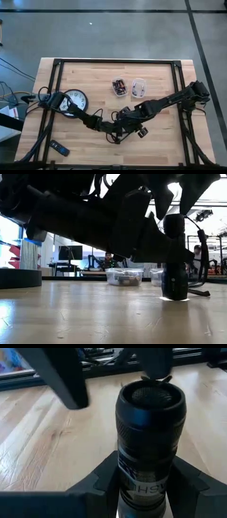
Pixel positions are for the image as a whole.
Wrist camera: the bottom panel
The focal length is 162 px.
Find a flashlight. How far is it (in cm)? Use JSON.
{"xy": [148, 439], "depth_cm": 6.5}
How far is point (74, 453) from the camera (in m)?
0.22
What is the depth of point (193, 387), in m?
0.33
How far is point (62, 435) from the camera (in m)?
0.25
